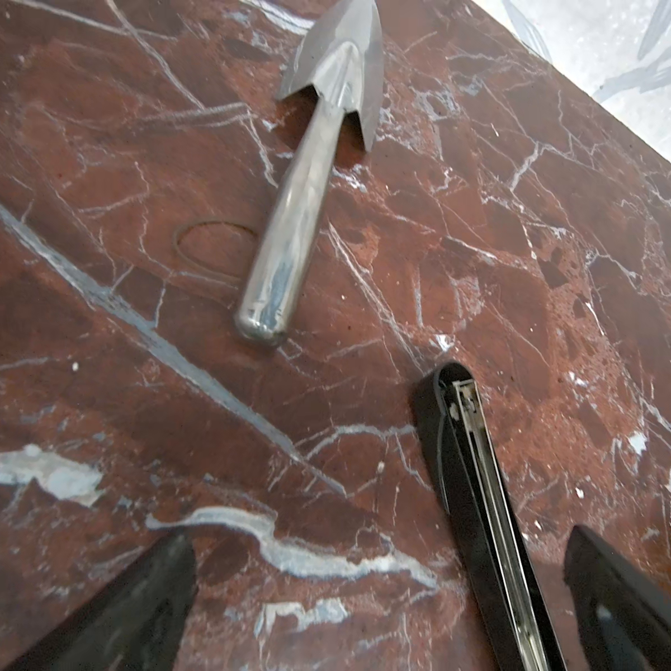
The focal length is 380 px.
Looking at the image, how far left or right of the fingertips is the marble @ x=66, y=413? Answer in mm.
Left by 113 mm.
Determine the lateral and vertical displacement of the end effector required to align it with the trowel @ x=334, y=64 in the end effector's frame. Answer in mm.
Left by 23 mm, then up by 121 mm.
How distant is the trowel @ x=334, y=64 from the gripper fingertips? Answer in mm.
~240 mm.
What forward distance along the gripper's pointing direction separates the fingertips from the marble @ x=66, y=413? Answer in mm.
~51 mm.
